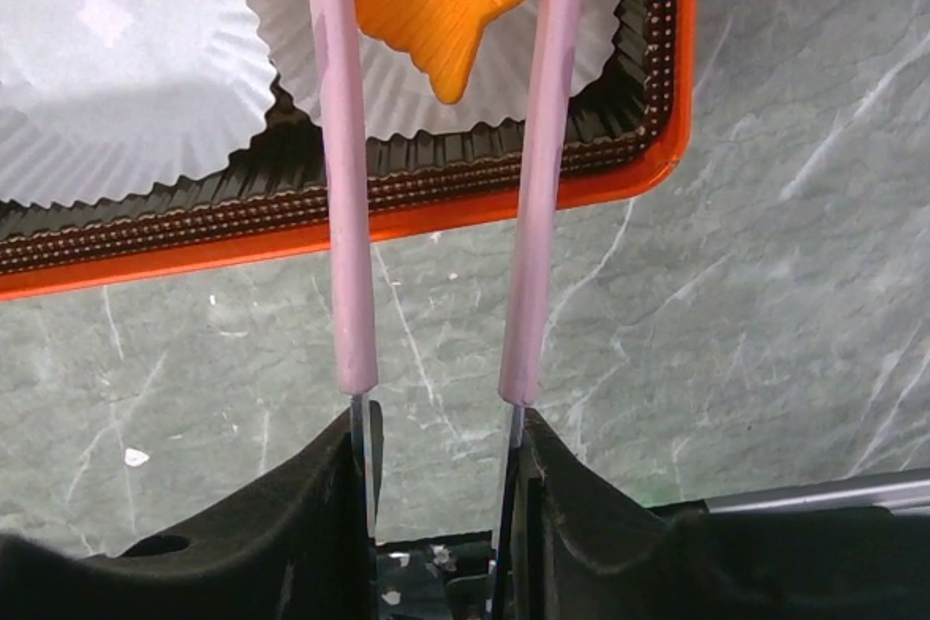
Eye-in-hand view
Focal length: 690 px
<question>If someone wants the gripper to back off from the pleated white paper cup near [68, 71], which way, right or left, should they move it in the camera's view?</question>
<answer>right</answer>
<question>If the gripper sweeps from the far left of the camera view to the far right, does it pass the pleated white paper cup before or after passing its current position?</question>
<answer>before</answer>
